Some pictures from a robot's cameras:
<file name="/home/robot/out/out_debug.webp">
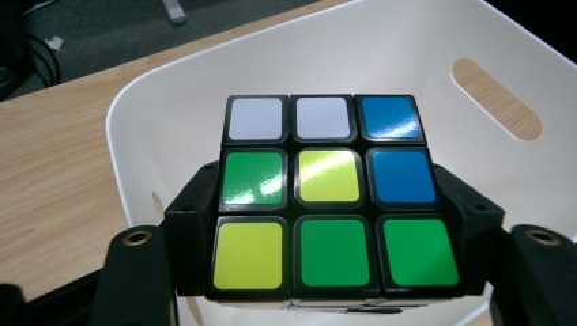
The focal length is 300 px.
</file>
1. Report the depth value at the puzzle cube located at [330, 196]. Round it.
3in
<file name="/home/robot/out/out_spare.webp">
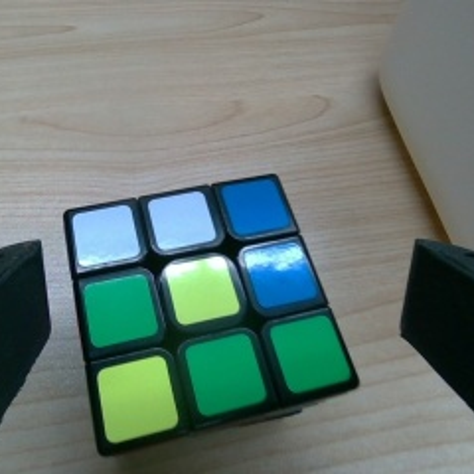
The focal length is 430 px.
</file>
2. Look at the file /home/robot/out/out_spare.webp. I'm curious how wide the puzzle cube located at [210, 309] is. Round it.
2in
